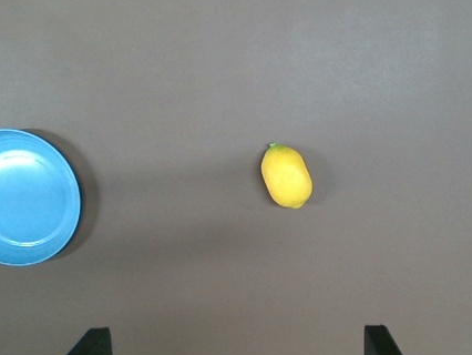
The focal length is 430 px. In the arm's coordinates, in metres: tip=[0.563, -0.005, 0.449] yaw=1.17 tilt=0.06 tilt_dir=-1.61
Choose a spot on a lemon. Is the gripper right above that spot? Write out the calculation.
Lemon: pixel (285, 174)
Going straight down, the gripper lands at: (273, 179)
Error right in the picture ≈ 0.014 m
Error up in the picture ≈ 0.007 m
Picture right, in the arm's axes = (cos(yaw), sin(yaw)) = (cos(1.17), sin(1.17)) = (0.390, 0.921)
Picture up, in the arm's axes = (-sin(yaw), cos(yaw)) = (-0.921, 0.390)
Move = error right × picture right + error up × picture up = 0.014 × (0.390, 0.921) + 0.007 × (-0.921, 0.390) = (-0.001, 0.016) m
Target = tip + move = (0.563, -0.005) + (-0.001, 0.016) = (0.562, 0.011) m
Length of the move = √((-0.001)² + 0.016²) = 0.016 m
Lined up (within 0.02 m)? 0.016 < 0.02, so yes
